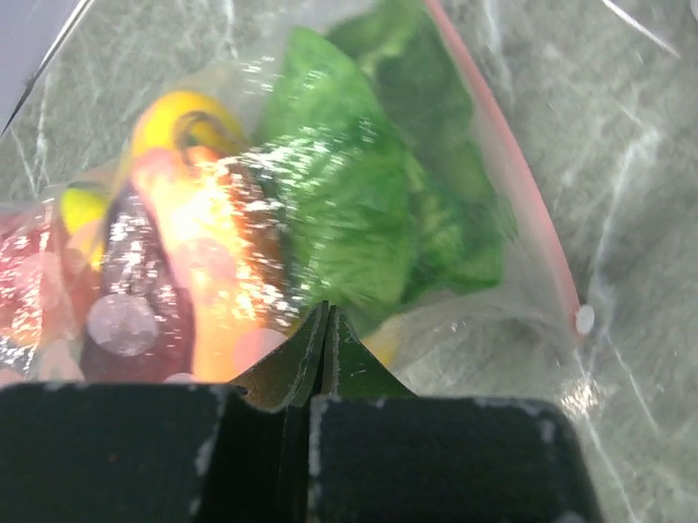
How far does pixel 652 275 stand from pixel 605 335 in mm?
41

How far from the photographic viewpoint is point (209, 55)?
0.330 meters

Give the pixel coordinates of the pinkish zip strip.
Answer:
(512,163)

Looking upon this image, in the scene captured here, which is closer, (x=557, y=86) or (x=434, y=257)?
(x=434, y=257)

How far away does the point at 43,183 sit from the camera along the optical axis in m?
0.392

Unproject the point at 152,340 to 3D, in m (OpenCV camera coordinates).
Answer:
(-0.075, 0.029, 0.162)

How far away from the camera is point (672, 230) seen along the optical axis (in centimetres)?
22.8

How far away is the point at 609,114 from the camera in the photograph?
23.8 cm

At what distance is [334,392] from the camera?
7.6 cm

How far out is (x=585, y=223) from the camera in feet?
0.794

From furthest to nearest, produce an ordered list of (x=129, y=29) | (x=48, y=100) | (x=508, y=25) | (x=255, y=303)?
(x=48, y=100), (x=129, y=29), (x=508, y=25), (x=255, y=303)

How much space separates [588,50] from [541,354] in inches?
6.99

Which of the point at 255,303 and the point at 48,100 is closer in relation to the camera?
the point at 255,303

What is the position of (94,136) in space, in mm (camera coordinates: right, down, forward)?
(-222, -112, 371)

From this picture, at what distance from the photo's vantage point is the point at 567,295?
243 mm

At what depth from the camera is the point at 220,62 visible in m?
0.327

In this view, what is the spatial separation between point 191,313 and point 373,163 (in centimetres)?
8.5

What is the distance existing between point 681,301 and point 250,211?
0.752 feet
